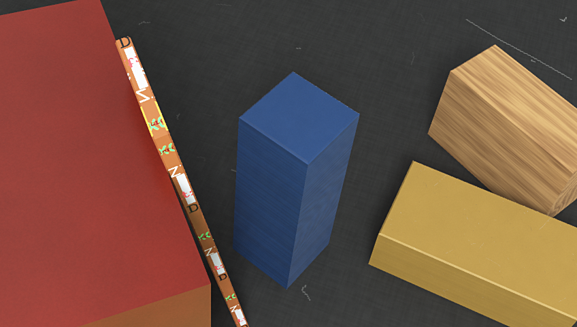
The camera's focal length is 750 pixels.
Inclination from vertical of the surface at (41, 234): 90°
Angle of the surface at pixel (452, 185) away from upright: 90°
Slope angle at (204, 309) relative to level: 90°
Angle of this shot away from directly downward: 37°
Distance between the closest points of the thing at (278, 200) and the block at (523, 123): 0.095 m
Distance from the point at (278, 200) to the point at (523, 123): 0.138 m
